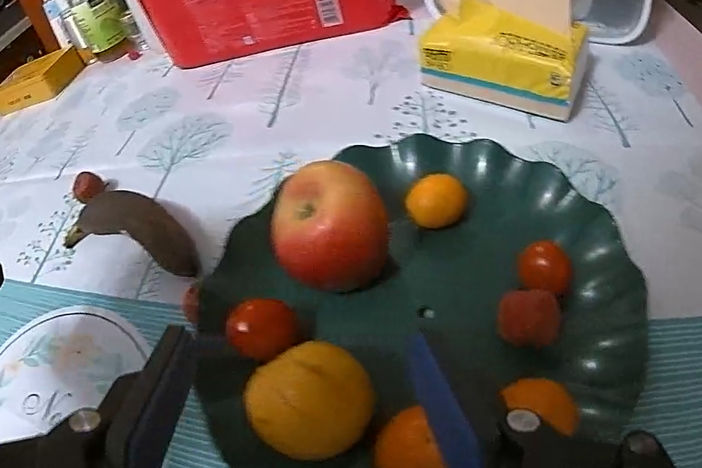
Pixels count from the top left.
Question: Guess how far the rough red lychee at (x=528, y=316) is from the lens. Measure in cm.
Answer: 17.0 cm

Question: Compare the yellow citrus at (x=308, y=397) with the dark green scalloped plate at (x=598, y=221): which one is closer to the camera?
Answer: the yellow citrus

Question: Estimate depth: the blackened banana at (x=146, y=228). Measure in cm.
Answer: 29.1 cm

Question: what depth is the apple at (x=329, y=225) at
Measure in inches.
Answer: 8.3 in

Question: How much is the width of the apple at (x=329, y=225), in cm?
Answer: 6.2 cm

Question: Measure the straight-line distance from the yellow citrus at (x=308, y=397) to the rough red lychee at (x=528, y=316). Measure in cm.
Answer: 10.1 cm

